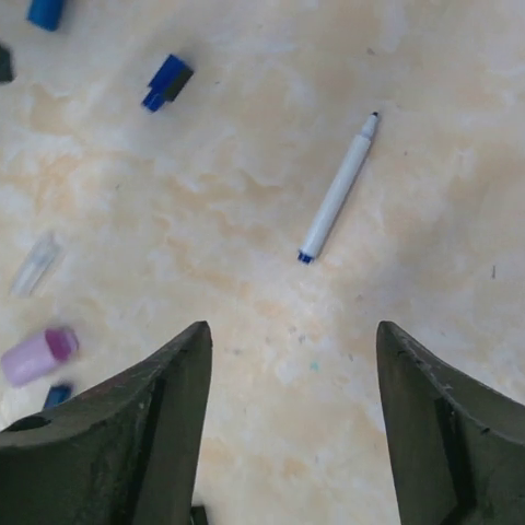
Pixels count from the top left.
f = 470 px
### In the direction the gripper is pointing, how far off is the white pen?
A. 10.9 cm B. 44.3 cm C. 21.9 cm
A

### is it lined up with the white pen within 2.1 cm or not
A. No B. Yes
A

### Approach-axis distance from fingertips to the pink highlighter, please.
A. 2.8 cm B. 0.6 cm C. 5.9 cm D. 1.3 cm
C

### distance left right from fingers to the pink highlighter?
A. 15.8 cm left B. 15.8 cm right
A

